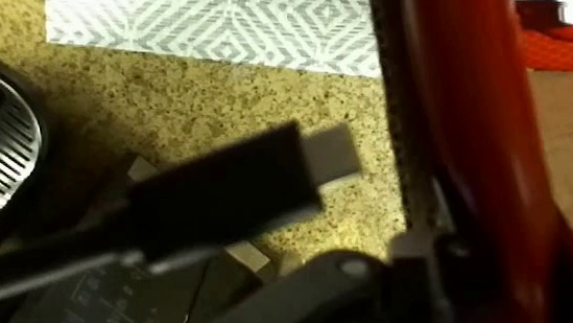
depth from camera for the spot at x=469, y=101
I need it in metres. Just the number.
0.130

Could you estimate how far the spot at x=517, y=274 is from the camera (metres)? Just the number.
0.124

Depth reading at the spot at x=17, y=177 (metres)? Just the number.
0.507

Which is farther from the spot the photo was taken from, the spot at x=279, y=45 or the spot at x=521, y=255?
spot at x=279, y=45

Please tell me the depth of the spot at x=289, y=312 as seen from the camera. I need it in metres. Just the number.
0.110

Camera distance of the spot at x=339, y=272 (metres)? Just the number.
0.119

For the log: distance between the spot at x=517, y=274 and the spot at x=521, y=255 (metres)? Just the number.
0.003

